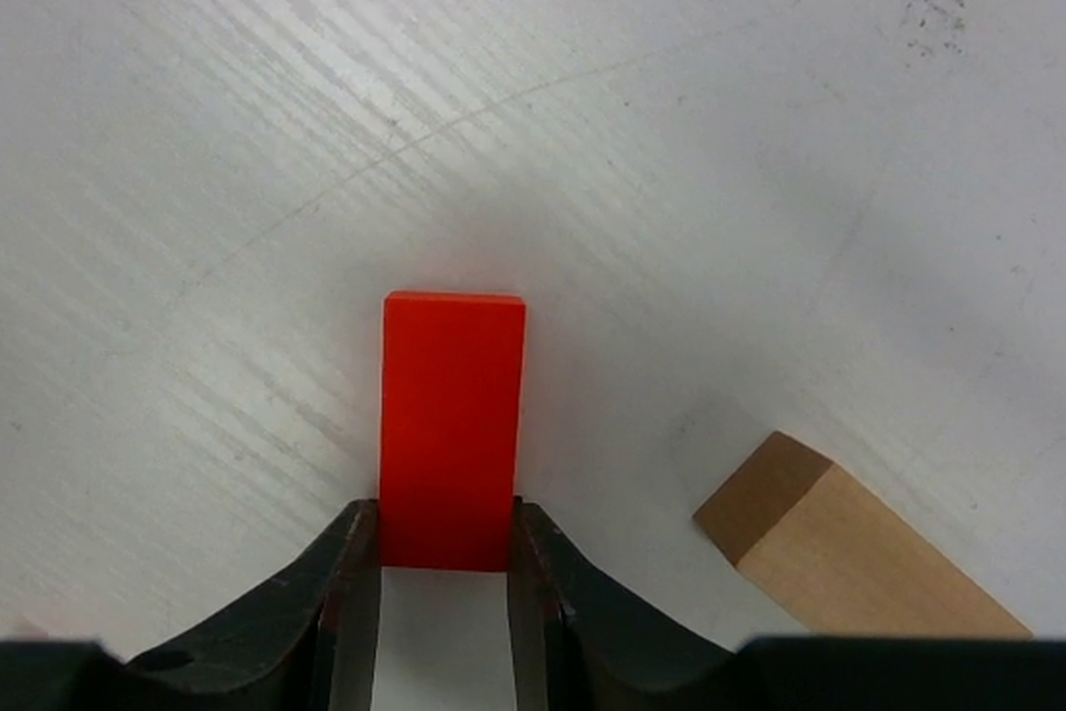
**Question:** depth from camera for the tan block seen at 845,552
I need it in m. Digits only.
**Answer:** 0.127

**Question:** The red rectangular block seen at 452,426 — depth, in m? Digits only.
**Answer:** 0.134

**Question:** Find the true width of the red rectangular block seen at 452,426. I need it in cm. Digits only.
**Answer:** 2.4

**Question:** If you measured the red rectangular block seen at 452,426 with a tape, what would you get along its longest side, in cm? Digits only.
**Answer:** 5.1

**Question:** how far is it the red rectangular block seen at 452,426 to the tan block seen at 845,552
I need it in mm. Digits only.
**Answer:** 70

